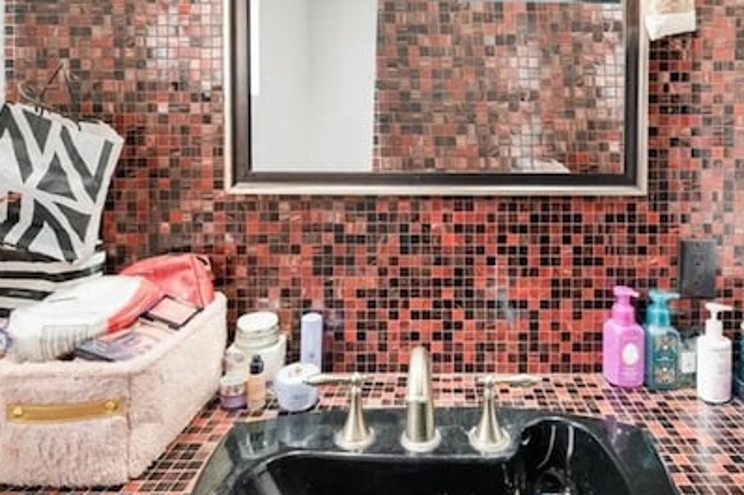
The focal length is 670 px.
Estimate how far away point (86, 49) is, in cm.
113.6
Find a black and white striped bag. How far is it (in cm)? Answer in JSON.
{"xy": [36, 183], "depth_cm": 104.1}
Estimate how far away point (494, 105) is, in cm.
113.9
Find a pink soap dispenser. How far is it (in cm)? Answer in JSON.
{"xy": [623, 342], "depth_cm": 110.2}
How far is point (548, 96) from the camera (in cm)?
113.9
